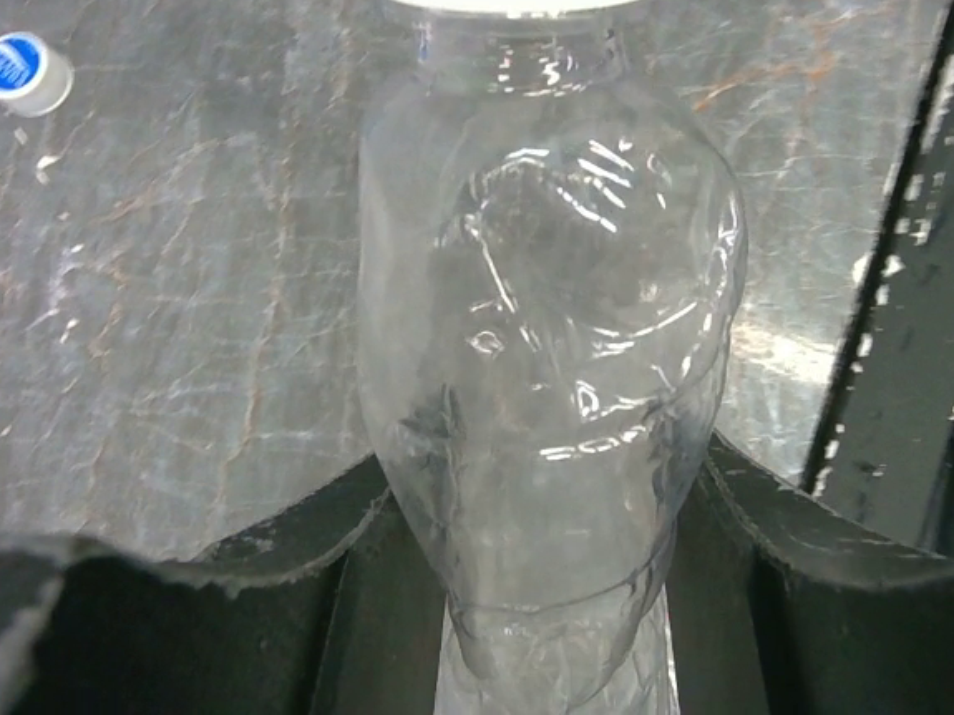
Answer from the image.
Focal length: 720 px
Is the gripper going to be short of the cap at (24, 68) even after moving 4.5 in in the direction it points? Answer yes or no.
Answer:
Yes
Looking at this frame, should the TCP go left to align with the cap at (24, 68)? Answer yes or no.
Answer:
Yes
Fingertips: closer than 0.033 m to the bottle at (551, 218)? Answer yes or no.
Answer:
No
